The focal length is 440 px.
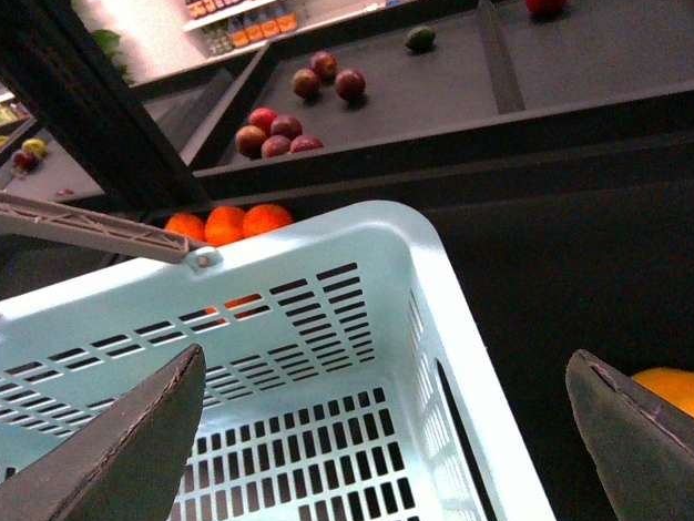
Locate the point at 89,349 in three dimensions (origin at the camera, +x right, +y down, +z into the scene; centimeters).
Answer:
(-16.7, 5.8, 28.4)

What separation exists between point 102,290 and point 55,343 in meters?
0.060

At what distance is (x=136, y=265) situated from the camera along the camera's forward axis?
0.254 meters

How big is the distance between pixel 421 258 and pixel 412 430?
20.3 cm

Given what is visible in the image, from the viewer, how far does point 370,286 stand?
0.284 m

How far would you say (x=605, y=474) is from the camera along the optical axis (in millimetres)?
85

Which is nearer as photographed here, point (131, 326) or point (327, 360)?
point (131, 326)

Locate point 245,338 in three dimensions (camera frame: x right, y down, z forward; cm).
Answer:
(-7.1, 5.5, 30.8)

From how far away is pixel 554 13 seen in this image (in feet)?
3.526

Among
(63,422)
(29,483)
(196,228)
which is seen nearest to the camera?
(29,483)

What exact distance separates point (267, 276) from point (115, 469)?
0.196m

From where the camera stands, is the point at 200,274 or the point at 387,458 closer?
the point at 200,274

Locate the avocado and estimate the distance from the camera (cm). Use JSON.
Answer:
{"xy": [420, 38], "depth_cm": 117.6}

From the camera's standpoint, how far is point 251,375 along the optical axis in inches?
13.88

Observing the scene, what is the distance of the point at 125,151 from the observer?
0.889 meters

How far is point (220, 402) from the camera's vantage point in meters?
0.382

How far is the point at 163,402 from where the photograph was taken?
79 mm

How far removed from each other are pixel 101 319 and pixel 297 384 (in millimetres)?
173
